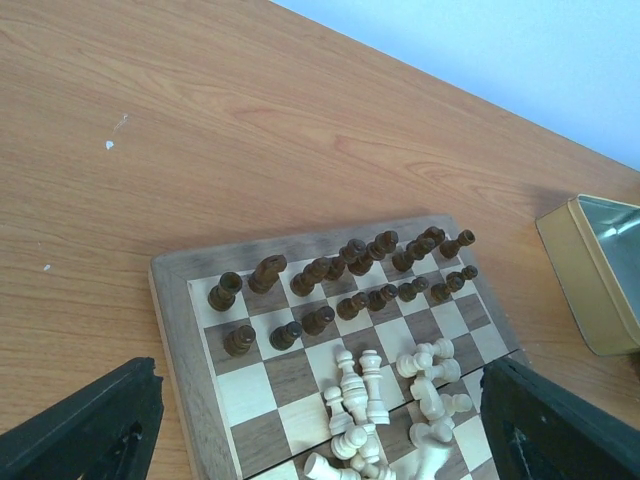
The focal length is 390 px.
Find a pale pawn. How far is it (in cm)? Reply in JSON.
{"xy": [345, 445], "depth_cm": 23.1}
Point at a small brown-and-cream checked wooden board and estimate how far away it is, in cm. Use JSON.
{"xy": [254, 415], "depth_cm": 23.2}
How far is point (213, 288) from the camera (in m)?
0.248
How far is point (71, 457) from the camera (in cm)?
6.3
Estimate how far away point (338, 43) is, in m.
0.498
